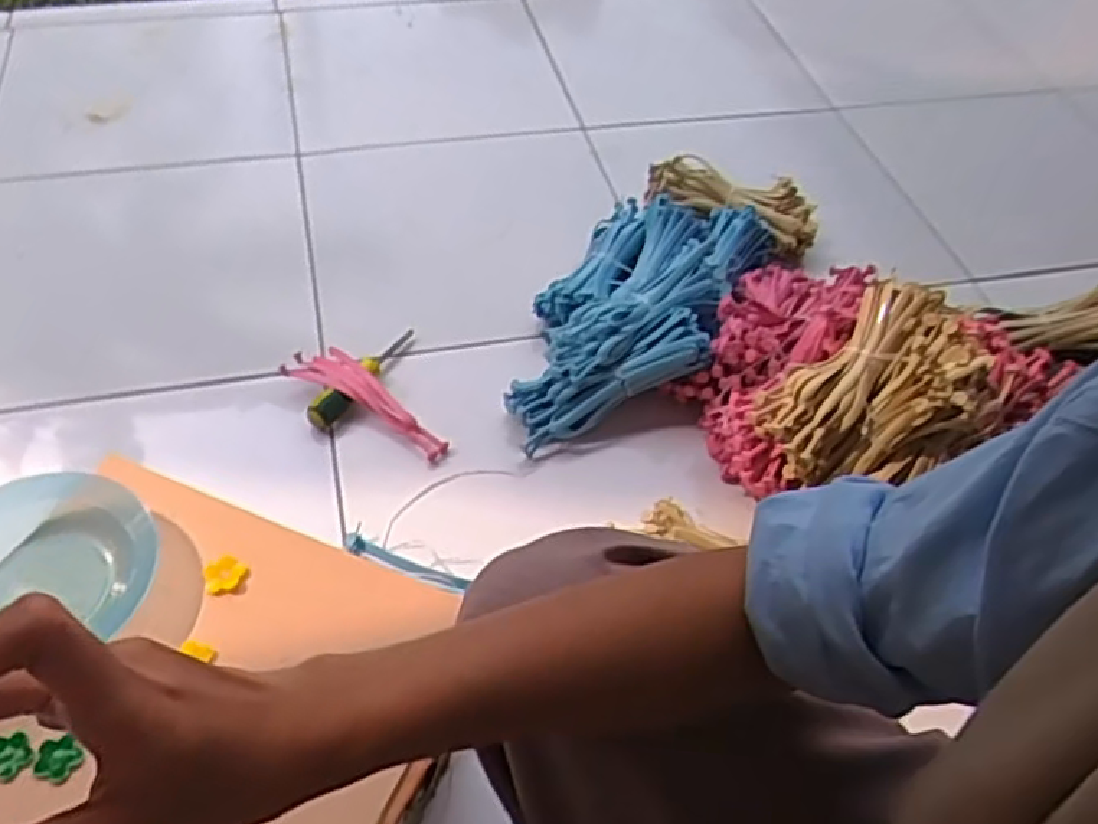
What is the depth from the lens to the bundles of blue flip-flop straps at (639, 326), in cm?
99.8
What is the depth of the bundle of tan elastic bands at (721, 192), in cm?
113.8
